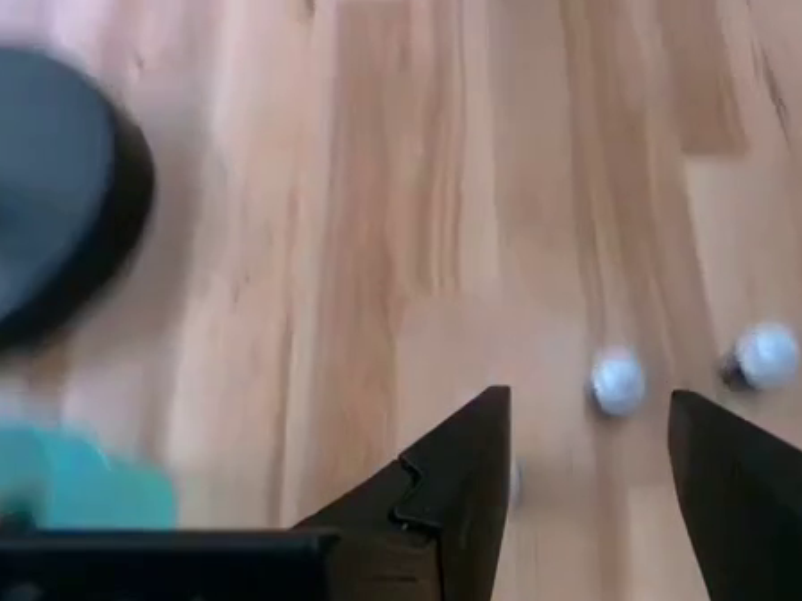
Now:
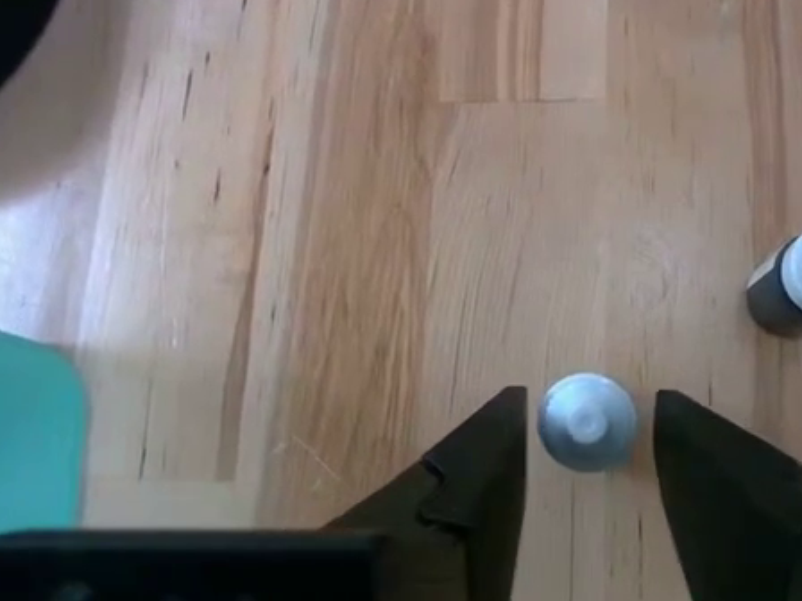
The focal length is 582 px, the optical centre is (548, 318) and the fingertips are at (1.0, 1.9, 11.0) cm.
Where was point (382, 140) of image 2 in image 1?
[362, 323]
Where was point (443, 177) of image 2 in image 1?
[402, 343]
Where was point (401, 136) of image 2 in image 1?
[375, 320]
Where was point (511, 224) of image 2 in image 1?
[446, 368]
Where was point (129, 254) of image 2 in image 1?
[199, 403]
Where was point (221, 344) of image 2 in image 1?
[264, 453]
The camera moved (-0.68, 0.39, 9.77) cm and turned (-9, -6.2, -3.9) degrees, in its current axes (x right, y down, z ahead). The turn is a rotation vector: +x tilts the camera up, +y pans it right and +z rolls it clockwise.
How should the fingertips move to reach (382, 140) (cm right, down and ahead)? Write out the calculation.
In image 1: (362, 323)
Lens distortion: small
Corrected for the turn = (362, 323) rotated by (9, 6.2, 3.9) degrees = (431, 222)
Parallax in y = 222 - 140 = 82 px
Pixels from centre = 222 - 318 = -96 px
Depth = (focal length × move down - pixels from centre × move ahead) / parallax = (582 × 0.39 - (-96) × 9.77) / 82 = (226.98 - (-937.92)) / 82 = 1164.9 / 82 = 14.2 cm
Right of the camera = (x - centre x) × depth / focal length = (382 - 548) × 14.2 / 582 = -4.1 cm
Down from the camera = (y - centre y) × depth / focal length = (140 - 318) × 14.2 / 582 = -4.3 cm
From the fingertips = (right, down, depth) - fingertips = (-4.1, -4.3, 14.2) - (1.0, 1.9, 11.0) = (-5.1, -6.2, 3.2) cm
If I closed now, would that point be between the fingertips? no
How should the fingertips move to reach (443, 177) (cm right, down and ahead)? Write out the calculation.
In image 1: (402, 343)
Lens distortion: small
Corrected for the turn = (402, 343) rotated by (9, 6.2, 3.9) degrees = (469, 244)
Parallax in y = 244 - 177 = 67 px
Pixels from centre = 244 - 318 = -74 px
Depth = (focal length × move down - pixels from centre × move ahead) / parallax = (582 × 0.39 - (-74) × 9.77) / 67 = (226.98 - (-722.98)) / 67 = 949.96 / 67 = 14.2 cm
Right of the camera = (x - centre x) × depth / focal length = (443 - 548) × 14.2 / 582 = -2.6 cm
Down from the camera = (y - centre y) × depth / focal length = (177 - 318) × 14.2 / 582 = -3.4 cm
From the fingertips = (right, down, depth) - fingertips = (-2.6, -3.4, 14.2) - (1.0, 1.9, 11.0) = (-3.6, -5.3, 3.2) cm
If I closed now, would that point be between the fingertips? no
